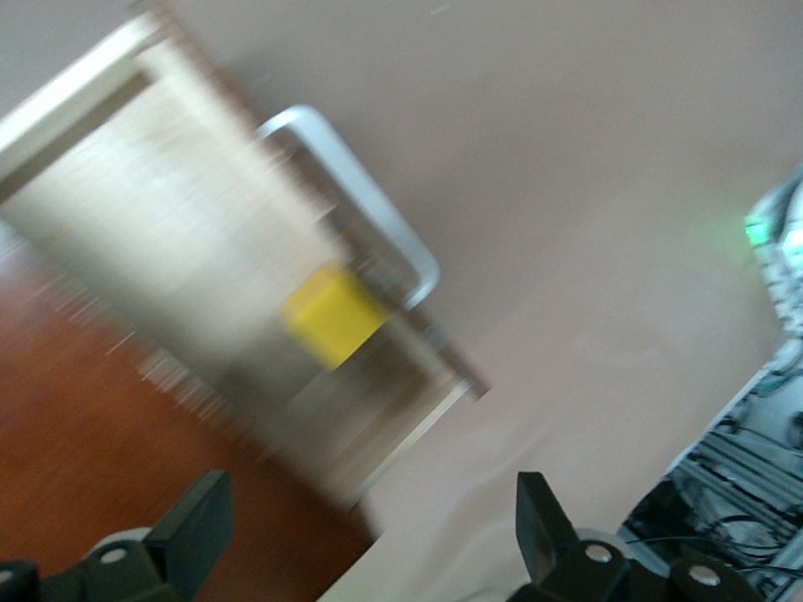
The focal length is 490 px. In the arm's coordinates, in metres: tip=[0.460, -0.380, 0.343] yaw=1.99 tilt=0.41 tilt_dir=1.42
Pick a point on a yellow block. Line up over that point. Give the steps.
Yellow block: at (330, 316)
Going straight down, the gripper lands at: (288, 304)
Error right in the image ~ 0.027 m
Error up in the image ~ -0.004 m
Image right, in the arm's axes = (cos(yaw), sin(yaw)) = (cos(1.99), sin(1.99)) = (-0.407, 0.913)
Image up, in the arm's axes = (-sin(yaw), cos(yaw)) = (-0.913, -0.407)
Move = error right * image right + error up * image up = 0.027 * (-0.407, 0.913) + (-0.004) * (-0.913, -0.407) = (-0.007, 0.026) m
Target = tip + move = (0.460, -0.380) + (-0.007, 0.026) = (0.453, -0.354) m
Length of the move = sqrt((-0.007)**2 + 0.026**2) = 0.027 m
Lined up before moving (within 0.02 m)? 0.027 >= 0.02, so no
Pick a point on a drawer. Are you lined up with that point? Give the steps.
Drawer: at (188, 289)
Going straight down, the gripper lands at: (288, 304)
Error right in the image ~ -0.071 m
Error up in the image ~ 0.016 m
Image right, in the arm's axes = (cos(yaw), sin(yaw)) = (cos(1.99), sin(1.99)) = (-0.407, 0.913)
Image up, in the arm's axes = (-sin(yaw), cos(yaw)) = (-0.913, -0.407)
Move = error right * image right + error up * image up = -0.071 * (-0.407, 0.913) + 0.016 * (-0.913, -0.407) = (0.014, -0.071) m
Target = tip + move = (0.460, -0.380) + (0.014, -0.071) = (0.474, -0.451) m
Length of the move = sqrt(0.014**2 + (-0.071)**2) = 0.072 m
Lined up (within 0.02 m)? 0.072 >= 0.02, so no
